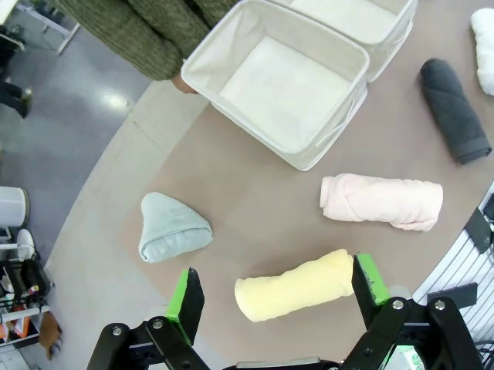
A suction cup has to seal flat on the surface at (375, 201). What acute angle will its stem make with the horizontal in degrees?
76
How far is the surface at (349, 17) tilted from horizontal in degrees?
1
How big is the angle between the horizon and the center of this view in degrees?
72
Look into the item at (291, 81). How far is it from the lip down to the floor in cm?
13.5
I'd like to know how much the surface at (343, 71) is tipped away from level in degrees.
87
